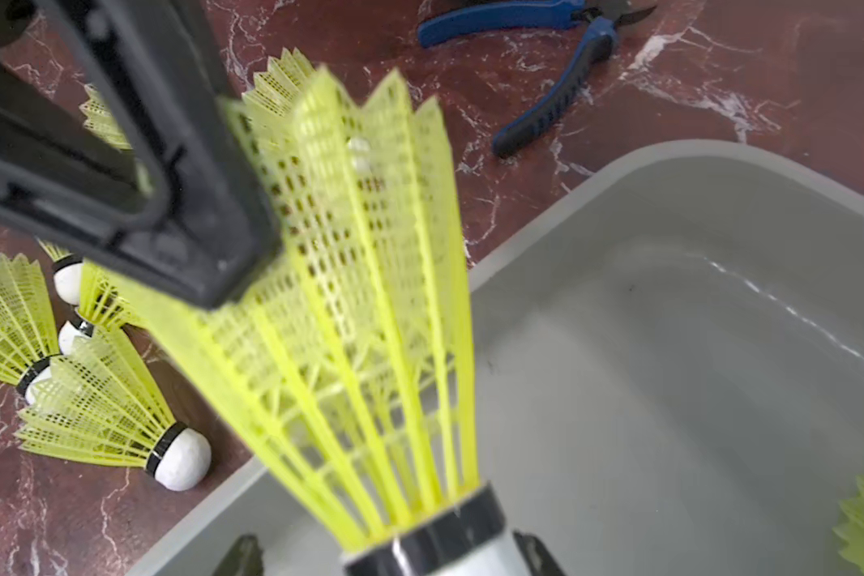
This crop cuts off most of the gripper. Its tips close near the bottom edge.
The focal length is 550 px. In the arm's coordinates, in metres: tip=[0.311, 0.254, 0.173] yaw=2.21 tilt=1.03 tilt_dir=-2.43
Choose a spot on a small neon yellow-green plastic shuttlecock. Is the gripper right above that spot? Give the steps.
Small neon yellow-green plastic shuttlecock: pixel (100, 416)
Spot straight below the gripper: (386, 564)
Offset right in the picture ≈ -0.157 m
Offset up in the picture ≈ 0.071 m
Picture right, in the arm's axes = (cos(yaw), sin(yaw)) = (cos(2.21), sin(2.21)) = (-0.597, 0.803)
Picture up, in the arm's axes = (-sin(yaw), cos(yaw)) = (-0.803, -0.597)
Move = offset right · picture right + offset up · picture up = -0.157 · (-0.597, 0.803) + 0.071 · (-0.803, -0.597) = (0.037, -0.168) m
Goal = tip + move = (0.311, 0.254) + (0.037, -0.168) = (0.348, 0.086) m
Length of the move = √(0.037² + (-0.168)²) = 0.172 m
Lined up (within 0.02 m)? 0.172 ≥ 0.02, so no
